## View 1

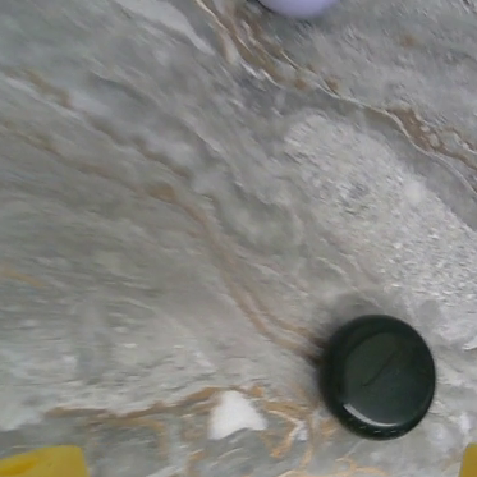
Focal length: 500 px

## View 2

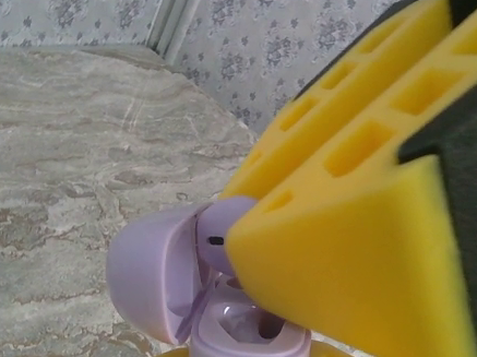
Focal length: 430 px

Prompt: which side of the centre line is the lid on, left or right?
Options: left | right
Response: left

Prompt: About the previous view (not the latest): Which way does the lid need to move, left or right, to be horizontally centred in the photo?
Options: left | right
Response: left

